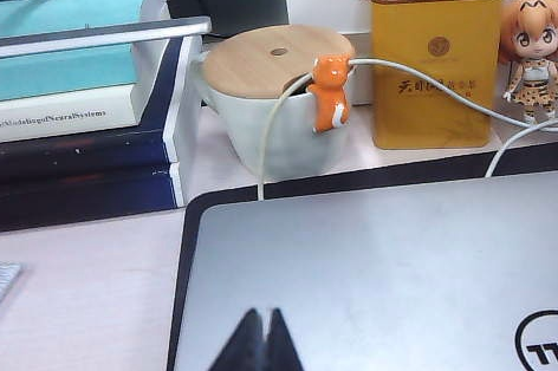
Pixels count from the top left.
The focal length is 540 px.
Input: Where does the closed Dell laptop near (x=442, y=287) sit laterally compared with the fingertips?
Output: 6 cm to the right
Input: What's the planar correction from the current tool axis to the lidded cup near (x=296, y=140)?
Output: 1 cm to the left, 12 cm down
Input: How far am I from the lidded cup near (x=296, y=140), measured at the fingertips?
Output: 25 cm
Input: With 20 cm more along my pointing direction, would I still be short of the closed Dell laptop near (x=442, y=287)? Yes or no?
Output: no
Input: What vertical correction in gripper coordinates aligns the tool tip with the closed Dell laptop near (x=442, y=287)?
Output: 12 cm down
